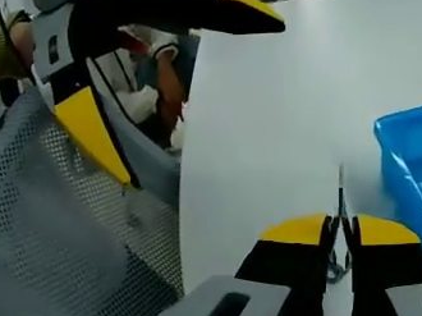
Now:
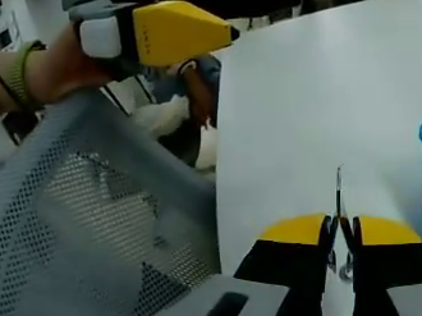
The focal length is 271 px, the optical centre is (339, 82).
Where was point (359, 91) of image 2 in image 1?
[329, 81]
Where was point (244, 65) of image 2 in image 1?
[221, 47]
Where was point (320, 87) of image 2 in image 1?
[291, 74]
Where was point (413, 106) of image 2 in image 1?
[379, 101]
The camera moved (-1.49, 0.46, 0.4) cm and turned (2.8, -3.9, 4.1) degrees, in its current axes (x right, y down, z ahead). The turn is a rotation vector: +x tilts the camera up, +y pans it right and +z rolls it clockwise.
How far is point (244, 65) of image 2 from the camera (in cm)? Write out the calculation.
Same point in image 1: (221, 47)
Lens distortion: too large to triangulate
Depth by eye ≈ 46.0 cm
